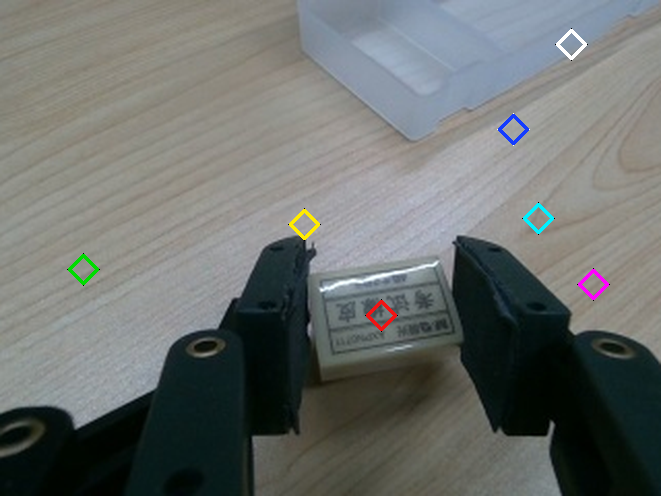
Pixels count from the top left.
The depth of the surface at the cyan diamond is 14.0cm.
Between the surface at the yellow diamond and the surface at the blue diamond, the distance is 8.6cm.
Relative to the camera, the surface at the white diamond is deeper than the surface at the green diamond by 5.0cm.
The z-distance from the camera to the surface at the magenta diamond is 12.7cm.
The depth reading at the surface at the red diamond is 8.8cm.
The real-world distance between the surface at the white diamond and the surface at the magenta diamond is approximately 10.9cm.
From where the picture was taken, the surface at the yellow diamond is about 13.8cm away.
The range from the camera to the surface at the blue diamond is 16.1cm.
